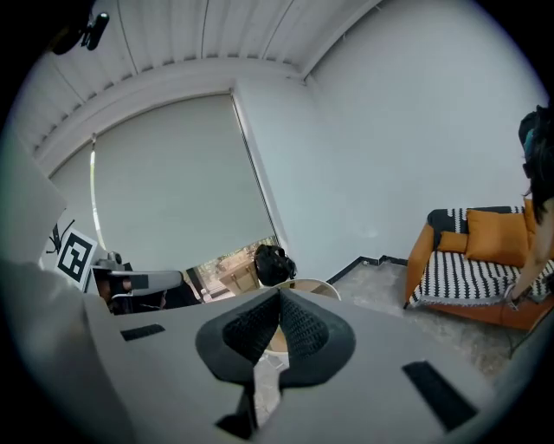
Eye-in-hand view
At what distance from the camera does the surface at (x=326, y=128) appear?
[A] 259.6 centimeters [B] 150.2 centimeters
B
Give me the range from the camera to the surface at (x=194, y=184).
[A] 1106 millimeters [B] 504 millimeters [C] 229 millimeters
A
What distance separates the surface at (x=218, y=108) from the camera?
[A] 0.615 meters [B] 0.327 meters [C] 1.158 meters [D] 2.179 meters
C
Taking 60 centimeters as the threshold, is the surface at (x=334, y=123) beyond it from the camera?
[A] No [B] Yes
B
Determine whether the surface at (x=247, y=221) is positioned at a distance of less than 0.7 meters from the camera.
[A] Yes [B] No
B
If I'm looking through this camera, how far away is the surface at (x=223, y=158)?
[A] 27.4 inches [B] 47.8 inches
B
